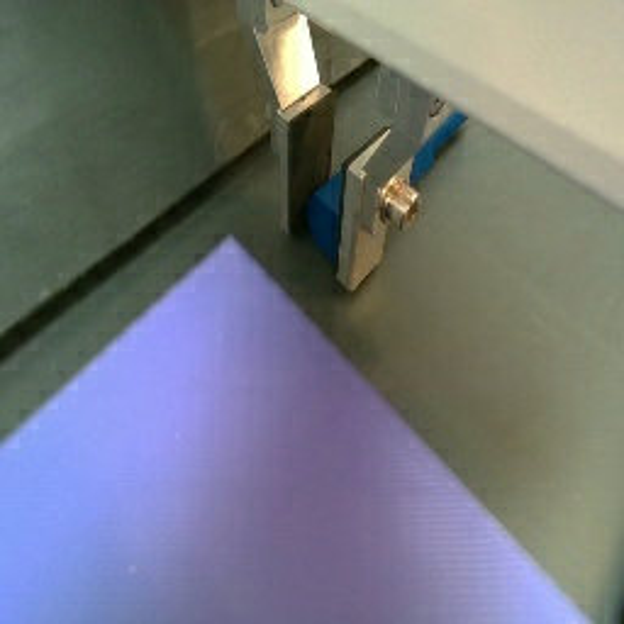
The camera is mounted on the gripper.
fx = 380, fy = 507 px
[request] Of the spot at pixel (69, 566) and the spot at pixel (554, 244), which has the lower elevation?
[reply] spot at pixel (554, 244)
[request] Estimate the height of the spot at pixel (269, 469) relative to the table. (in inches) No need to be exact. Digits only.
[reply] 2
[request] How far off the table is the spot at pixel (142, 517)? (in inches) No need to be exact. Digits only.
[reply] 2
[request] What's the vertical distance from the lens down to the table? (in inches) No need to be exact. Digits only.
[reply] 5
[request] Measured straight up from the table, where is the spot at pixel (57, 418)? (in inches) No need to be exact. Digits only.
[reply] 2
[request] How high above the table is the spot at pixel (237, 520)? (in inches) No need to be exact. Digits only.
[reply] 2
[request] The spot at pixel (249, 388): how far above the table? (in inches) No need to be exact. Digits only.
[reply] 2
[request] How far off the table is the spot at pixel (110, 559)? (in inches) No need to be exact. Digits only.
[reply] 2
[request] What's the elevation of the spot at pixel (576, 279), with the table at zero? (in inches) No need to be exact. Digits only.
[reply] 0
